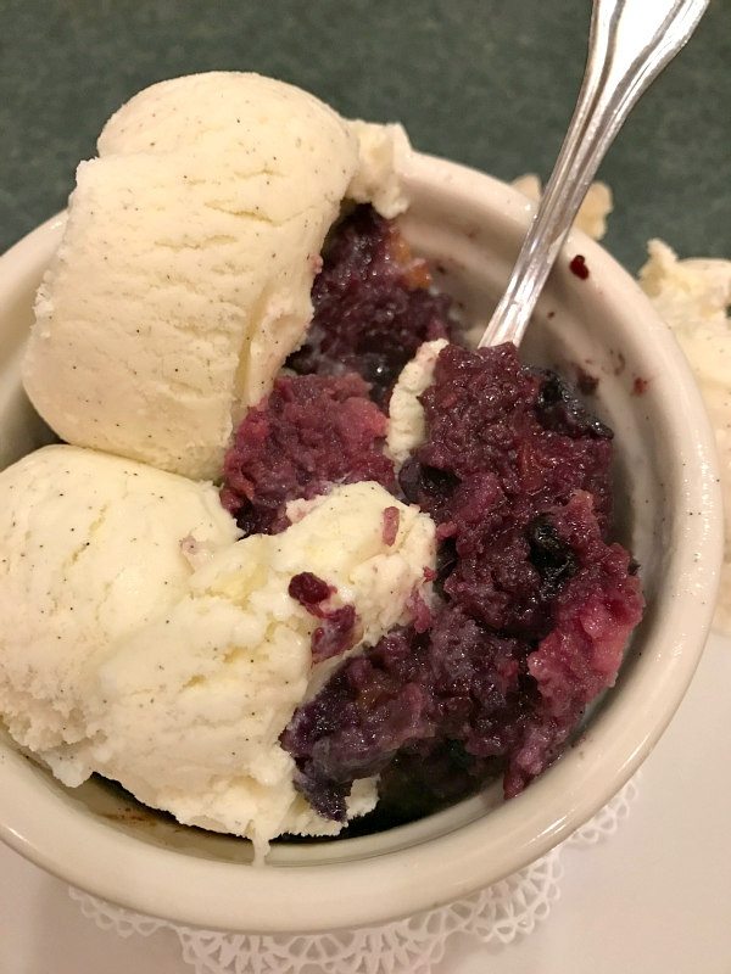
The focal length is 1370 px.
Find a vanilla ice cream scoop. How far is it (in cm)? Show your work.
Location: (195, 262)
Edges: (78, 444), (301, 94)
Size in the image = sqrt((301 - 78)^2 + (444 - 94)^2) = 415 px
True size: about 6.0 cm
Depth = focal length * true size / size in the image = 1370 * 6.0 / 415 = 19.8 cm
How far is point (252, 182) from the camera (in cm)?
19.5
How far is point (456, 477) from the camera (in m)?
0.198
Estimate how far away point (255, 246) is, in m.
0.195
